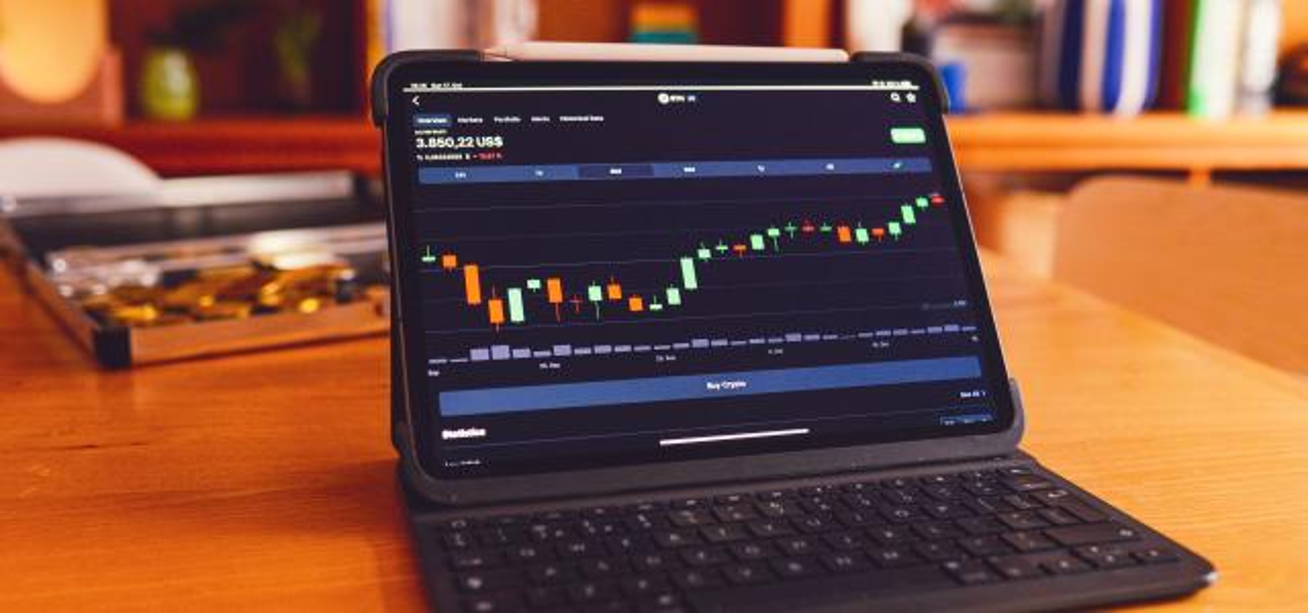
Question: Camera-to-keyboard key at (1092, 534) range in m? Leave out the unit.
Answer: 0.686

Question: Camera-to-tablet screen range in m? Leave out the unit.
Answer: 0.770

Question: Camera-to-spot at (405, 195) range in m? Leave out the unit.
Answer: 0.744

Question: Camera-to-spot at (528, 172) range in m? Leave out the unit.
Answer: 0.765

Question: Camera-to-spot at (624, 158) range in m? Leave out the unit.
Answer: 0.780

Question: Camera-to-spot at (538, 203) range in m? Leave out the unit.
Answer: 0.762

